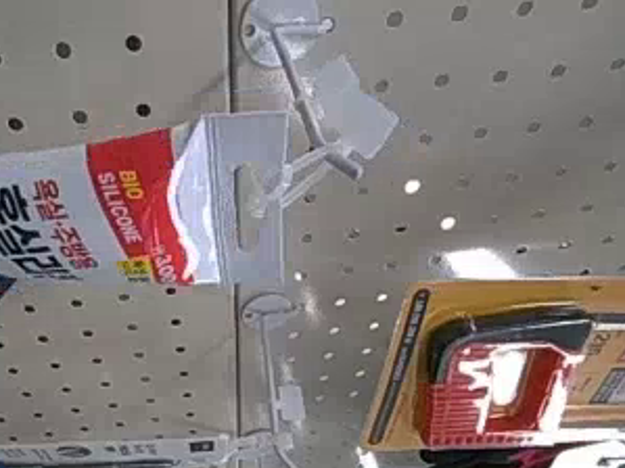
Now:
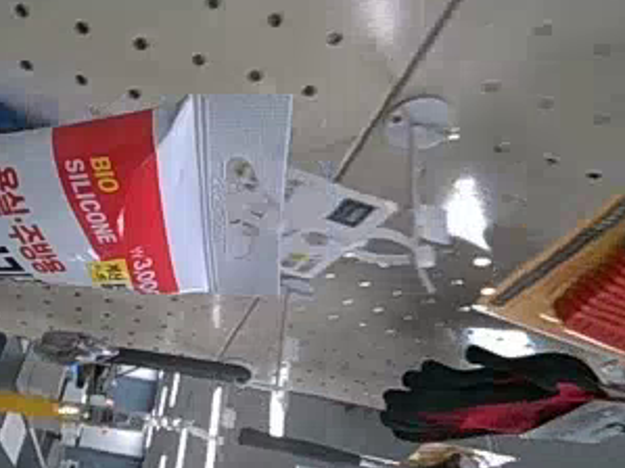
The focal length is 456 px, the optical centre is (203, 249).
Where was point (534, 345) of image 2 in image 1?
hidden
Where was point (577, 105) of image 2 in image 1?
[369, 263]
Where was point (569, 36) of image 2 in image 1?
[326, 236]
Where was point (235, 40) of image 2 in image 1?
[105, 315]
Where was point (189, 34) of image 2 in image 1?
[72, 323]
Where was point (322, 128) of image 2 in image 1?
[202, 337]
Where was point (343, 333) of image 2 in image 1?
[332, 453]
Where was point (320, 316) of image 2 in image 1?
[302, 449]
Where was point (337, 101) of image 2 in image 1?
[200, 320]
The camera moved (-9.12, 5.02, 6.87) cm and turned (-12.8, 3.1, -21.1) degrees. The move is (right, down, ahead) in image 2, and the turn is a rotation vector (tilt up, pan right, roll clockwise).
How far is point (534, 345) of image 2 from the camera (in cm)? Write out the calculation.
Match in image 1: hidden, so can't triangulate
Depth ≈ 41.0 cm
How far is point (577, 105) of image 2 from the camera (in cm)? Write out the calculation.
Match in image 1: (369, 263)
Lens distortion: small
With the camera's turn undone = (369, 263) rotated by (12.8, -3.1, 21.1) degrees = (345, 217)
Parallax in x = 345 - 577 = -232 px
Pixels from centre = 345 - 203 = 142 px
Depth = (focal length · move right - pixels from centre · move ahead) / parallax = (456 · (-9.12) - 142 · 6.87) / (-232) = (-4158.72 - 975.54) / (-232) = -5134.26 / (-232) = 22.1 cm
